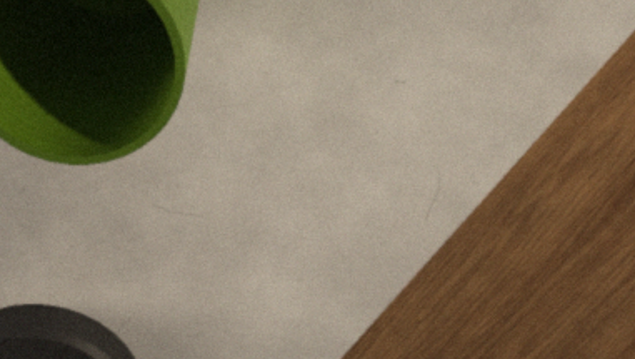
I want to know how far the mug @ (80,25) is from the camera. Use a full sentence.

The mug @ (80,25) is at a depth of 50.2 cm.

I want to know how far the spot at (235,132) is from the camera. Use a full sentence.

The spot at (235,132) lies at roughly 54.6 cm from the camera.

Estimate how far from the lens the spot at (454,216) is. Use a full sentence.

The depth at the spot at (454,216) is 56.5 cm.

camera to the spot at (295,177) distance pls
Use a full sentence.

The distance between the lens and the spot at (295,177) is 55.6 cm.

Say the depth of the spot at (539,116). Use a full sentence.

The distance from the camera to the spot at (539,116) is 54.3 cm.

Measure the straight-line distance from the mug @ (80,25) to the spot at (295,177). Use a full sentence.

A string stretched from the mug @ (80,25) to the spot at (295,177) would measure 10.9 cm.

